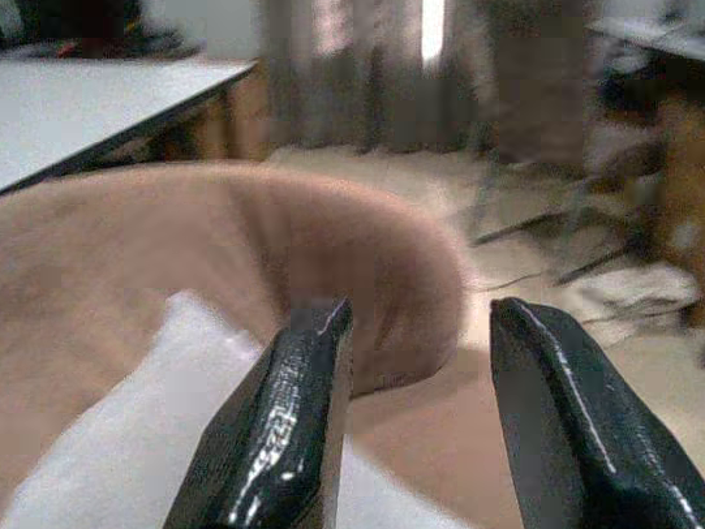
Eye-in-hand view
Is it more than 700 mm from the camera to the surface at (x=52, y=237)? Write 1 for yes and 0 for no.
0
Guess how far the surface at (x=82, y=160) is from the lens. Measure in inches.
Roughly 25.9 in.
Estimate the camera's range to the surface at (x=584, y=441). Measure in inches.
Roughly 2.4 in.
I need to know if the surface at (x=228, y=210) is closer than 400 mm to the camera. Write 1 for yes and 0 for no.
0
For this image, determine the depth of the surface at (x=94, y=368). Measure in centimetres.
Roughly 41.2 cm.
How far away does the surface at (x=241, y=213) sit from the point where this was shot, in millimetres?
Roughly 613 mm.
